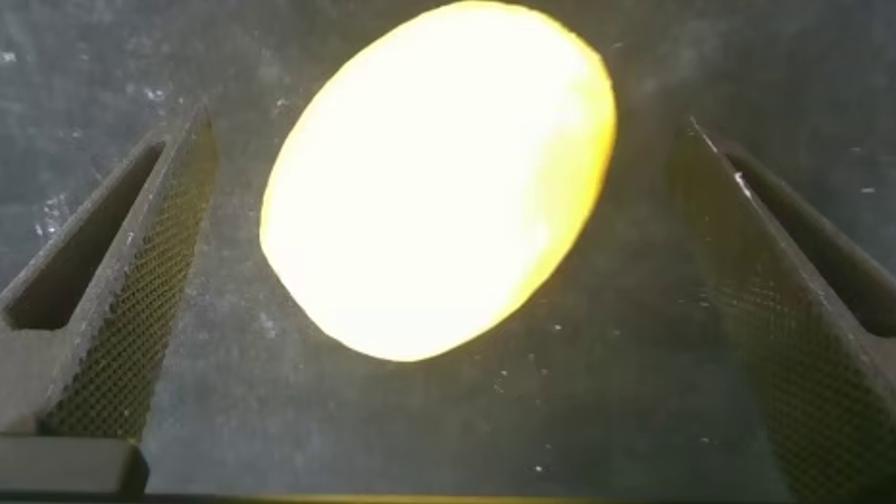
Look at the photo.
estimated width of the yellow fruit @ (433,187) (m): 0.078
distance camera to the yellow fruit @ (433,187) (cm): 11.8
